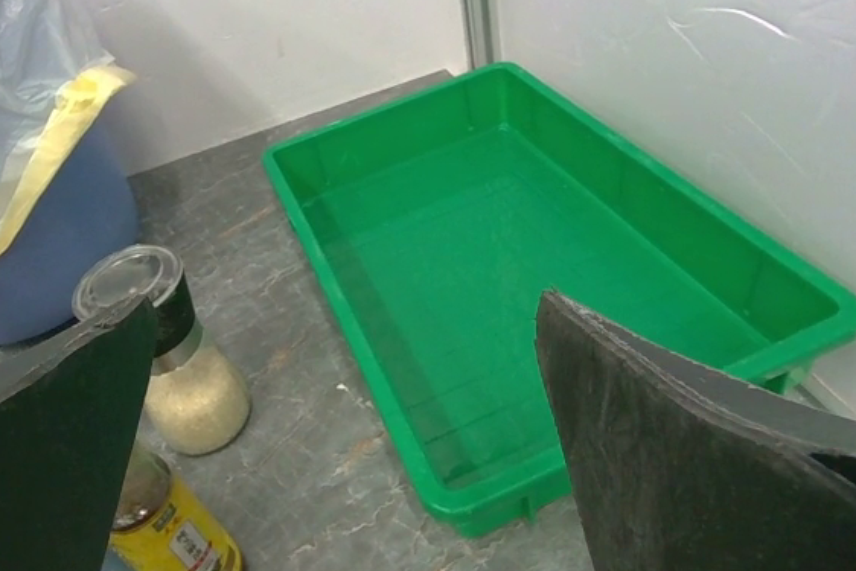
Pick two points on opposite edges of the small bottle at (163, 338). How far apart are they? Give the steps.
Actual size ≈ 13.9 cm
Edge pixels: (107, 258), (233, 437)
Size in pixels = √((233 - 107)² + (437 - 258)²) = 219 px
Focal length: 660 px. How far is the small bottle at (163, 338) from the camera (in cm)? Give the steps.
Depth = focal length × actual size / size in pixels = 660 × 13.9 / 219 = 41.9 cm
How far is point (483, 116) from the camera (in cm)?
62.2
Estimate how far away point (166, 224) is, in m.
0.633
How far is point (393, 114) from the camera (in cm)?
59.3
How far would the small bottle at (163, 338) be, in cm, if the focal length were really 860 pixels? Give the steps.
Depth = focal length × actual size / size in pixels = 860 × 13.9 / 219 = 54.6 cm
